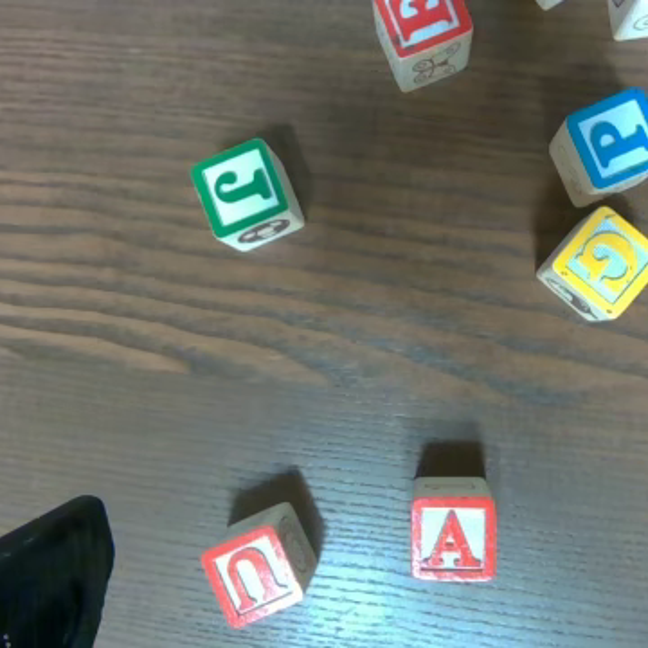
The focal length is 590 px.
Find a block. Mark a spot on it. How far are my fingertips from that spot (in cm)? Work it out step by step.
Where the fingertips would meet: at (383, 531), depth ≈ 9.5 cm
Block: at (260, 566), depth ≈ 21.1 cm
Ahead = object depth - fingertip depth = 21.1 - 9.5 = 11.6 cm
Right of the fingertips ≈ -4.6 cm
Down from the fingertips ≈ 5.4 cm
Total distance = √(ahead² + right² + down²) = √(11.6² + (-4.6)² + 5.4²) = 13.6 cm
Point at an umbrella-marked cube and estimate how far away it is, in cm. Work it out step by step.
Location: (611, 146)
Edges: (590, 106), (626, 188)
Apparent size = √((626 - 590)² + (188 - 106)²) = 90 px
Real size ≈ 3.2 cm
Depth = focal length × real size / apparent size = 590 × 3.2 / 90 = 21.0 cm
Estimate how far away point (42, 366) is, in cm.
24.8
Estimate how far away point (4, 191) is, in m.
0.25
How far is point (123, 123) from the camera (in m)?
0.25
